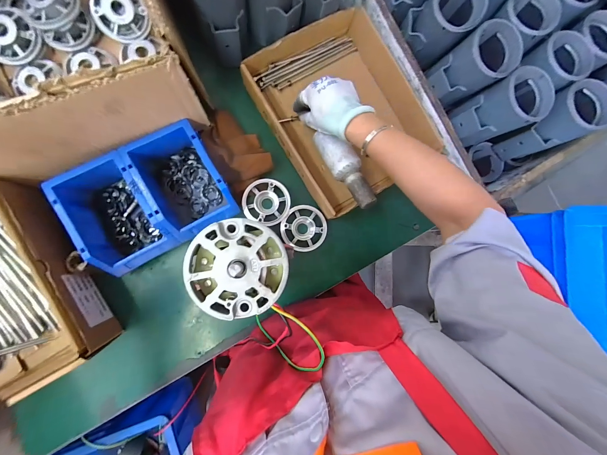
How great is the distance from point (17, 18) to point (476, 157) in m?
0.823

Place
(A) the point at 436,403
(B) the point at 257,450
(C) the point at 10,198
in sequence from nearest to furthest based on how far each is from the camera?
1. (A) the point at 436,403
2. (B) the point at 257,450
3. (C) the point at 10,198

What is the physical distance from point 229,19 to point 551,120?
546mm

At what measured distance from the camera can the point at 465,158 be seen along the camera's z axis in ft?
1.452

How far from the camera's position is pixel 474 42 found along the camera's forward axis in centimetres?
37.3

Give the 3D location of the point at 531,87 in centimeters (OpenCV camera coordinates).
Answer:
(34.9, -21.4, 39.2)

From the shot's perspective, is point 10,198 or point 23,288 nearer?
point 10,198

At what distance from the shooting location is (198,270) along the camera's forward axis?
8.48 inches

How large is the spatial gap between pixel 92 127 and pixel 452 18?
58.4 cm

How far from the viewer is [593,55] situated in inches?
15.66

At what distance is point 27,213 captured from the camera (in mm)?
342

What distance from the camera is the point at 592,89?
410mm

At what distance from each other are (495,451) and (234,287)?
8.05 inches

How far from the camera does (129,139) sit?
366 mm

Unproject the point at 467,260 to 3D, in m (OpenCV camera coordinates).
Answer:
(0.177, 0.036, 0.275)

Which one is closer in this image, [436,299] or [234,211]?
[436,299]

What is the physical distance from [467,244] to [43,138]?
19.74 inches

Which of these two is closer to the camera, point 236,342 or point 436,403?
point 436,403

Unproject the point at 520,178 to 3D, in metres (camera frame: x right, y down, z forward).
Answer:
(0.384, -0.086, 0.453)

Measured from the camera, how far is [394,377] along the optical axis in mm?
218

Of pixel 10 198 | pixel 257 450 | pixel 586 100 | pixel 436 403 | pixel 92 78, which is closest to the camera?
pixel 436 403

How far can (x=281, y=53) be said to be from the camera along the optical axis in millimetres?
446

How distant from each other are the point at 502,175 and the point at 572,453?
501 mm
